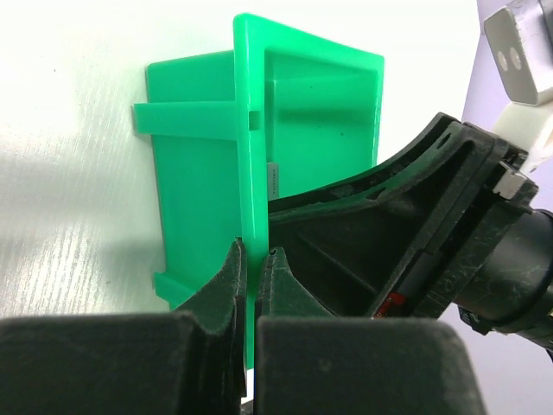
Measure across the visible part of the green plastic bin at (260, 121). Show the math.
Actual size: about 14.9 cm
Opposite edges: (155, 288), (310, 34)
Apparent size = sqrt((310 - 155)^2 + (288 - 34)^2) = 298 px
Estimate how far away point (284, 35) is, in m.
0.12
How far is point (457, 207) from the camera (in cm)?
12.4
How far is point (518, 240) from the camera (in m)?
0.14
